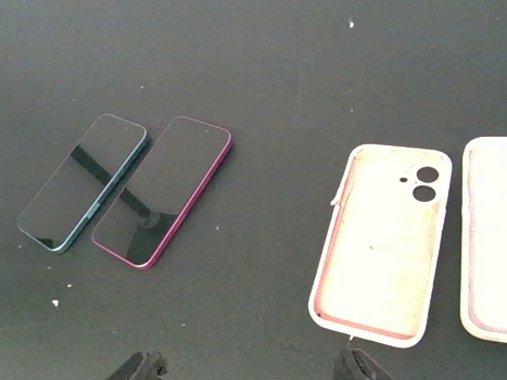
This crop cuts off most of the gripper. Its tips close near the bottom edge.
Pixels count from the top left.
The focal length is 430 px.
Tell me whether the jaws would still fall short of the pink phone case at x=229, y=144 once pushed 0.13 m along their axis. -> yes
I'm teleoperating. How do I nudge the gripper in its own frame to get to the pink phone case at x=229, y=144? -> 0.014 m to the left, 0.031 m down and 0.304 m forward
